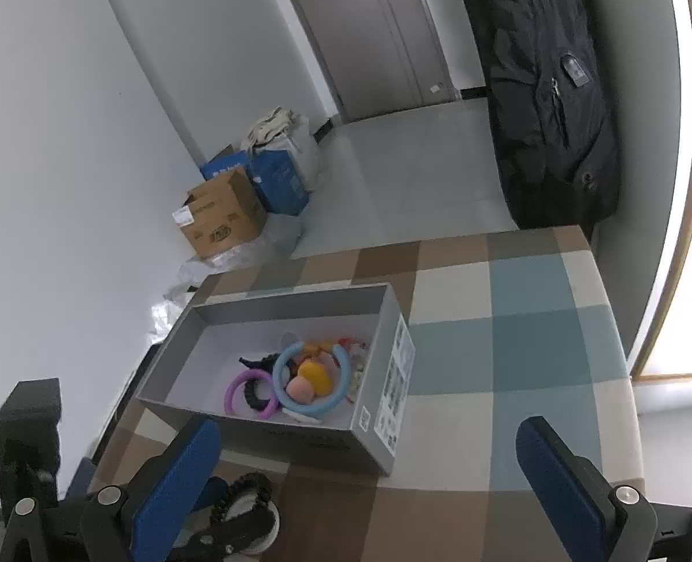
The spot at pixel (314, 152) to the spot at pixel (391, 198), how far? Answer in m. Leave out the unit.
0.54
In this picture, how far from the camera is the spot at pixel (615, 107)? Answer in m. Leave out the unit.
0.30
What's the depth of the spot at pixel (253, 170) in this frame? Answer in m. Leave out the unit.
1.28
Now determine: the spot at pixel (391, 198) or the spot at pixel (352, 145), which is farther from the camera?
spot at pixel (352, 145)
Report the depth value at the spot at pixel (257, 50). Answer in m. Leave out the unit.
1.70
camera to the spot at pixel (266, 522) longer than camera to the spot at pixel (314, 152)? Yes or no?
no
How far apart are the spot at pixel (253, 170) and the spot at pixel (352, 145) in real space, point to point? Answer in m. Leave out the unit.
0.90
